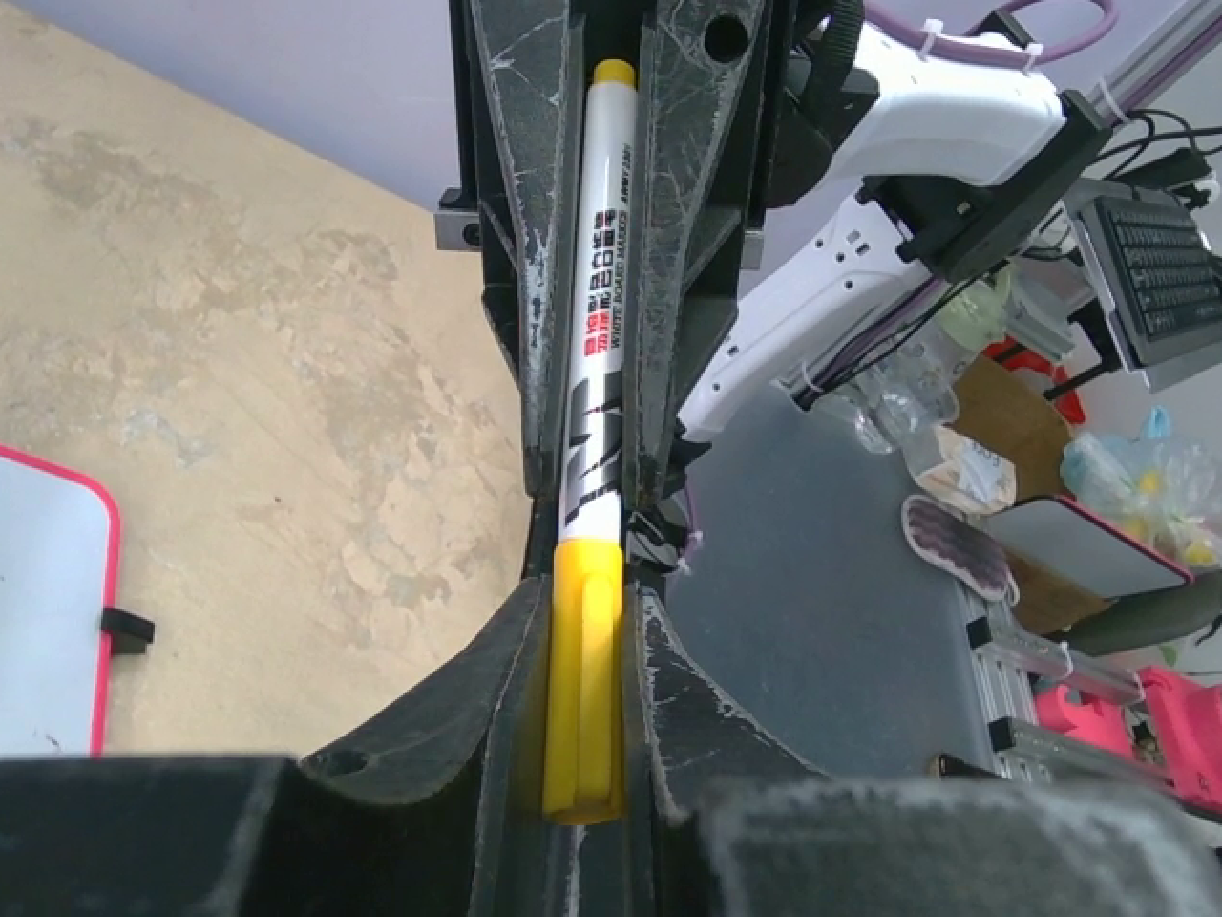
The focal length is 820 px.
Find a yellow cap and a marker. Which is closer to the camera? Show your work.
Yellow cap: at (611, 71), depth ≈ 14.9 cm
Marker: at (589, 562), depth ≈ 12.6 cm
Comparison: 12.6 < 14.9
Closer to the camera: marker
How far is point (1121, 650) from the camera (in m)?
1.277
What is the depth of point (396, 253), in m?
0.751
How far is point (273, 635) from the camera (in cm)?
51.5
